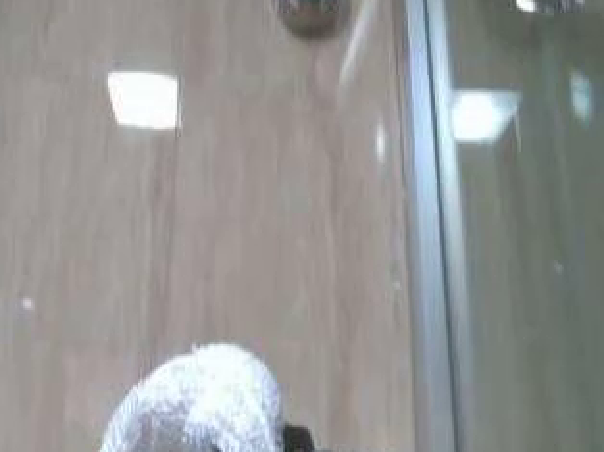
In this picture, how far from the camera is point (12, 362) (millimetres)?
580
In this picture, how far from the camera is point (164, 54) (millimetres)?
699
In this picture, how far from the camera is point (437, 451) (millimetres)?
592
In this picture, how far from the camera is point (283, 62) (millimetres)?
715
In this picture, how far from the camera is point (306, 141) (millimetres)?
690
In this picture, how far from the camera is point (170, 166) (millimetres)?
660
